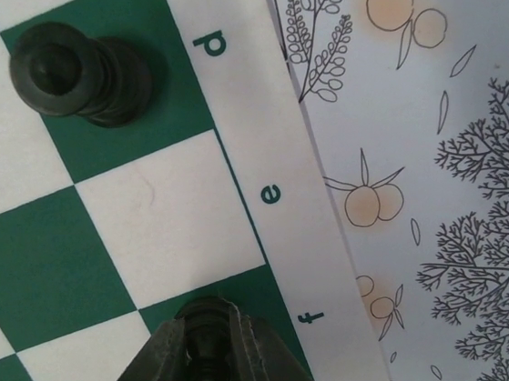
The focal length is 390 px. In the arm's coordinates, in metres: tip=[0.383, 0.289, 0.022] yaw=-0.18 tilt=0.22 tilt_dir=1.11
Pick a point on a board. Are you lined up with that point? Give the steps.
Board: pixel (28, 230)
Spot straight below the gripper: (214, 317)
Gap right in the image ~ -0.047 m
Gap up in the image ~ 0.027 m
Image right, in the arm's axes = (cos(yaw), sin(yaw)) = (cos(-0.18), sin(-0.18)) = (0.984, -0.179)
Image up, in the arm's axes = (-sin(yaw), cos(yaw)) = (0.179, 0.984)
Move = gap right * image right + gap up * image up = -0.047 * (0.984, -0.179) + 0.027 * (0.179, 0.984) = (-0.041, 0.035) m
Target = tip + move = (0.383, 0.289) + (-0.041, 0.035) = (0.342, 0.324) m
Length of the move = sqrt((-0.041)**2 + 0.035**2) = 0.054 m
Lined up (within 0.02 m)? 0.054 >= 0.02, so no
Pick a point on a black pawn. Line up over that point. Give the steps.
Black pawn: pixel (79, 75)
Spot straight below the gripper: (214, 317)
Gap right in the image ~ -0.019 m
Gap up in the image ~ 0.061 m
Image right, in the arm's axes = (cos(yaw), sin(yaw)) = (cos(-0.18), sin(-0.18)) = (0.984, -0.179)
Image up, in the arm's axes = (-sin(yaw), cos(yaw)) = (0.179, 0.984)
Move = gap right * image right + gap up * image up = -0.019 * (0.984, -0.179) + 0.061 * (0.179, 0.984) = (-0.008, 0.063) m
Target = tip + move = (0.383, 0.289) + (-0.008, 0.063) = (0.375, 0.352) m
Length of the move = sqrt((-0.008)**2 + 0.063**2) = 0.064 m
Already lined up (within 0.02 m)? 0.064 >= 0.02, so no
